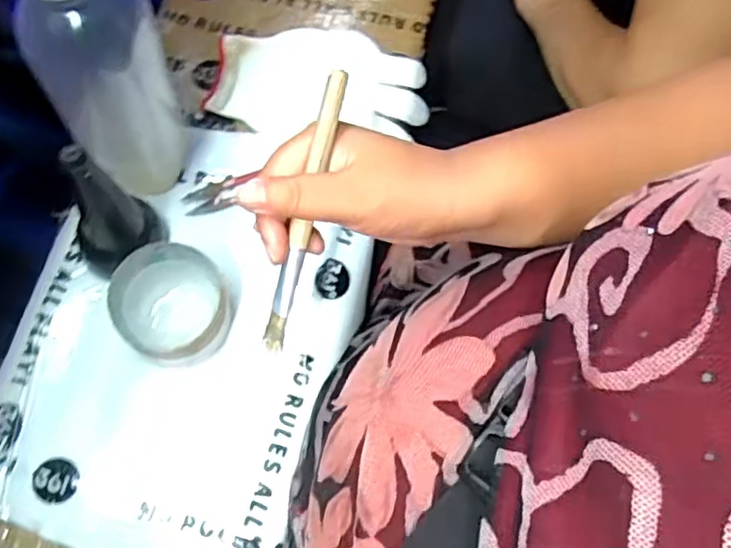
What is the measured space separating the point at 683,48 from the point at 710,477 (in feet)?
1.41

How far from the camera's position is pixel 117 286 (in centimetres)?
45.8

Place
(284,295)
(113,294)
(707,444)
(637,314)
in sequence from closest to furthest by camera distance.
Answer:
(707,444), (637,314), (284,295), (113,294)

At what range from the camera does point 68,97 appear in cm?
41.8

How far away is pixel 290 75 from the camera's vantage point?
57.8 cm

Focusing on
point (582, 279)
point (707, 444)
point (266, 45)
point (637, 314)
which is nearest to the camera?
point (707, 444)

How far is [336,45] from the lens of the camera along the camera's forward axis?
1.953 feet

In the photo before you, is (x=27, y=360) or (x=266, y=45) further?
(x=266, y=45)

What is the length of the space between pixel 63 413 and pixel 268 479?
161 millimetres

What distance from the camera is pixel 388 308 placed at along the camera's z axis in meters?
0.57

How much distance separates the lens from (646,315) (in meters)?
0.22

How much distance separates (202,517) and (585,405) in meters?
0.33

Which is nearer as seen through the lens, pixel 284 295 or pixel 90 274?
pixel 284 295

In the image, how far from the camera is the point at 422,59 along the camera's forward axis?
24.44 inches

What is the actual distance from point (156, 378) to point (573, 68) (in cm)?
43.1

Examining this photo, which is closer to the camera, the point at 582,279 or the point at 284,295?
the point at 582,279

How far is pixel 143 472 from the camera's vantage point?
0.47 m

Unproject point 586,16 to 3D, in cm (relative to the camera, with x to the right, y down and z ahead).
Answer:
(19.0, -22.3, 57.7)

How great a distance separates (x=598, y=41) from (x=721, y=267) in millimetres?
396

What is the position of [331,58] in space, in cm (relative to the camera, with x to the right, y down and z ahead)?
(-3.1, -19.6, 59.0)

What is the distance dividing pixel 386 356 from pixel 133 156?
0.26 m

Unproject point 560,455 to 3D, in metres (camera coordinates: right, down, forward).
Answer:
(0.066, 0.062, 0.227)

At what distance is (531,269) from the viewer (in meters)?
0.36
